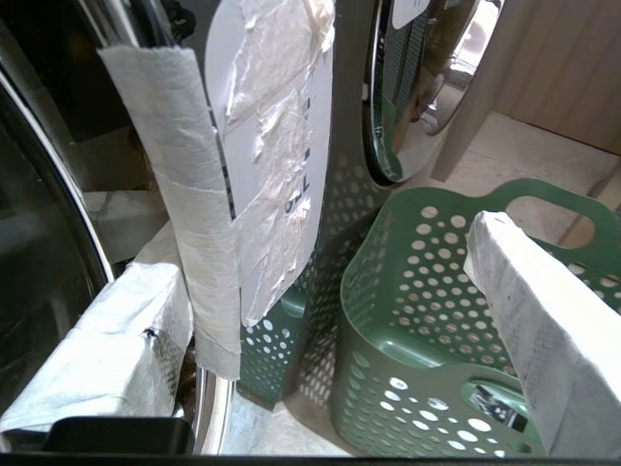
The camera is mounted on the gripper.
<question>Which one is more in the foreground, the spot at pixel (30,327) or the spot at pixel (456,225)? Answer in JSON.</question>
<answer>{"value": "spot at pixel (30,327)"}</answer>
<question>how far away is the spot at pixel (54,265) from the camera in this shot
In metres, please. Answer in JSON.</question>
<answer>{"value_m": 0.218}</answer>
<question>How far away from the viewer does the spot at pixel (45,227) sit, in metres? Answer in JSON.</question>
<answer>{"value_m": 0.208}</answer>
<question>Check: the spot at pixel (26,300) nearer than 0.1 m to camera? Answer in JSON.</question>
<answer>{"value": false}</answer>
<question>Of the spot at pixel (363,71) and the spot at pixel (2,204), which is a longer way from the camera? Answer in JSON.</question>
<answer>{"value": "spot at pixel (363,71)"}</answer>
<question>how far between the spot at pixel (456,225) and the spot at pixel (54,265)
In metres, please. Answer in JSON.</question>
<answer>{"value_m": 0.462}</answer>
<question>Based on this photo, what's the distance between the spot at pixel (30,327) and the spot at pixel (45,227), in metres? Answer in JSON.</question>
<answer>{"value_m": 0.055}</answer>
